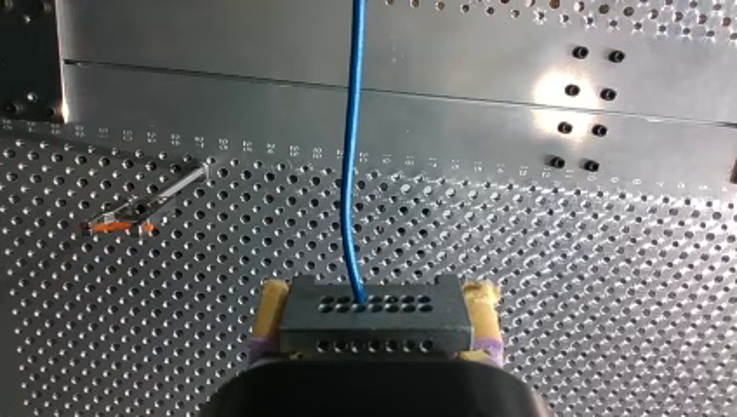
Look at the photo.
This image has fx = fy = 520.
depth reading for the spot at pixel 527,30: 42 cm
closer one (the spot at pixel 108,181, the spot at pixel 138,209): The spot at pixel 138,209
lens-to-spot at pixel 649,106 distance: 44 cm
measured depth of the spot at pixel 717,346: 51 cm
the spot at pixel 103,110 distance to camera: 44 cm
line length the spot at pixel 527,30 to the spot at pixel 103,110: 35 cm
